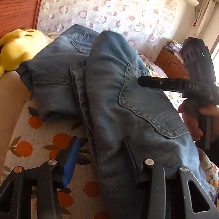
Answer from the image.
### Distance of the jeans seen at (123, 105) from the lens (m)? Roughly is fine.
0.13

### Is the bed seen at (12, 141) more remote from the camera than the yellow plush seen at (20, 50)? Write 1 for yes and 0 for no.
0

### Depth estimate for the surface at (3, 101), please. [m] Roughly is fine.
0.32

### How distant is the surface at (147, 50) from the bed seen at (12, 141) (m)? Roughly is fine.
2.31

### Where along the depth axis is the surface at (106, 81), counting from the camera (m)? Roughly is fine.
0.14

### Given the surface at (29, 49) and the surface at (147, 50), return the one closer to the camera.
surface at (29, 49)

